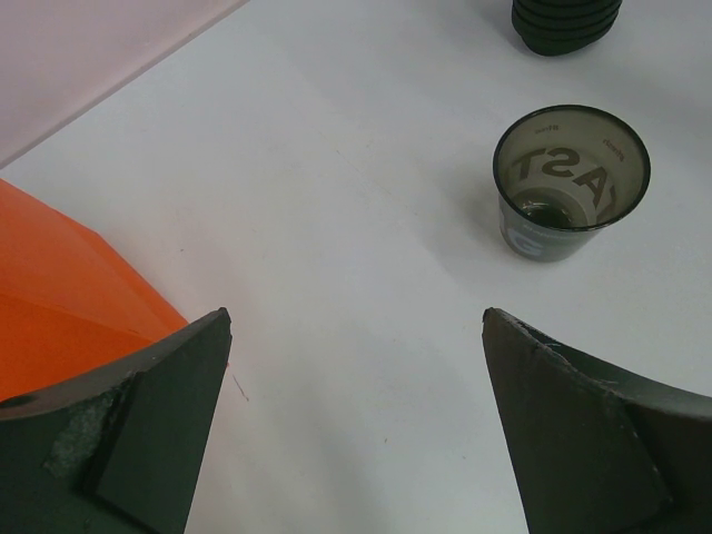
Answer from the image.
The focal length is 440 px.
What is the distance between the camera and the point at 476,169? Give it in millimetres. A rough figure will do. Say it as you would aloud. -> Three hundred seventy-five millimetres
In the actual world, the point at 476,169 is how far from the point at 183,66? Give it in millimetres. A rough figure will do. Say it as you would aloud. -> Three hundred fifty-four millimetres
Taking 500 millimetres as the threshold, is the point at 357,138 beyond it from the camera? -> No
